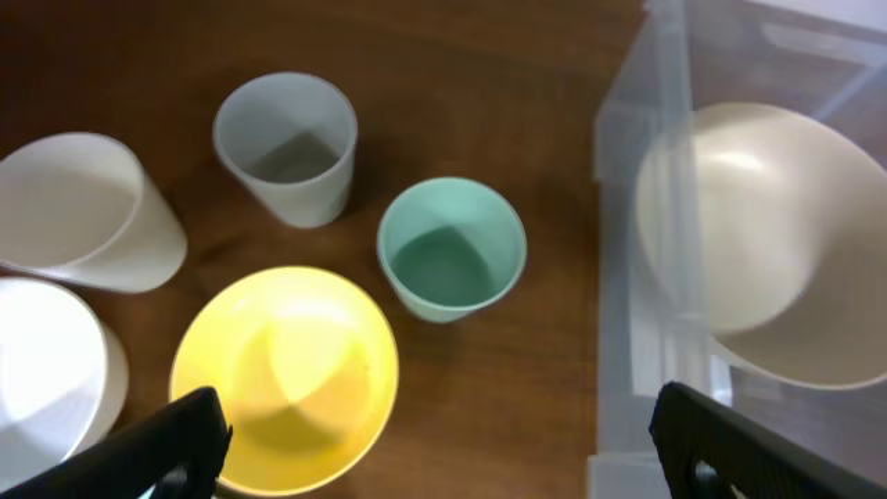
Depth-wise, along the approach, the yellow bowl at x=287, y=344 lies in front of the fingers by 0.164 meters.
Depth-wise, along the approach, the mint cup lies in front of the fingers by 0.220 meters.
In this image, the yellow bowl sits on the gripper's left.
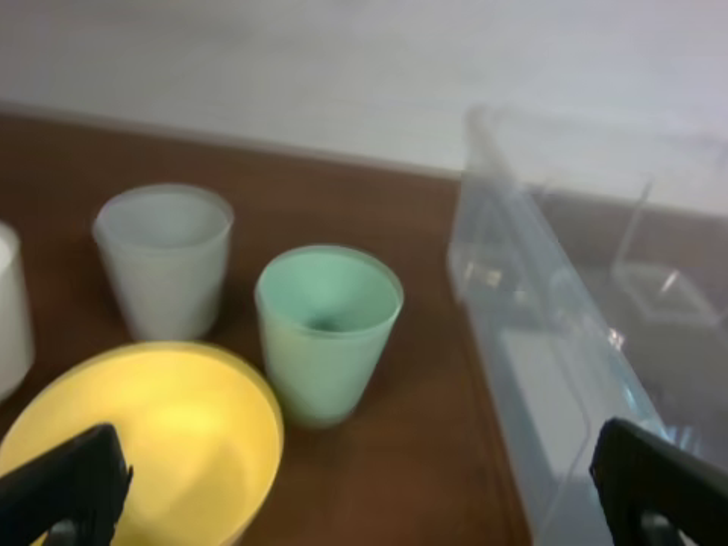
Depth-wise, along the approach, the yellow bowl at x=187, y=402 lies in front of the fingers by 0.144 meters.
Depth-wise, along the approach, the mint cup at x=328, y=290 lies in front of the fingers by 0.204 meters.
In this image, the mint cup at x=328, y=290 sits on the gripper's left.
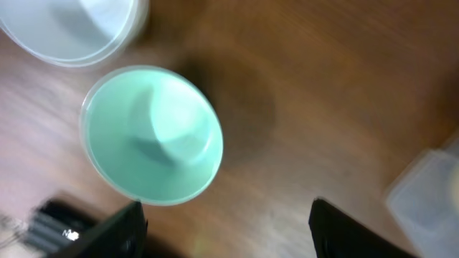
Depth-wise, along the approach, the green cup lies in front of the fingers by 0.142 meters.
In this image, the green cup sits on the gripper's left.
